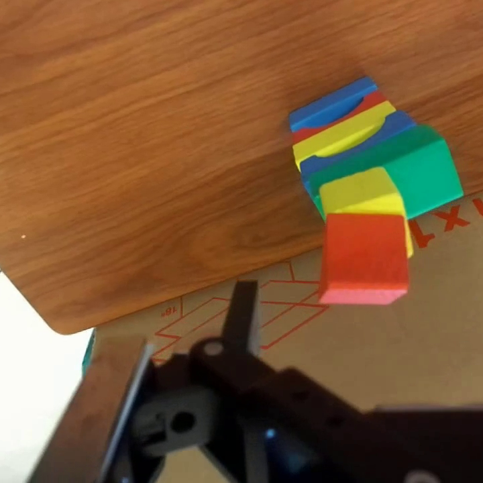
If the green block near <414, 155> is the target, which direction of camera turn would correct the aim, left or right?

Right.

Measuring in pixels up from the bottom edge of the photo, is the red block near <366, 270> at a lesser height than the yellow block near <357, 128>?

Yes.

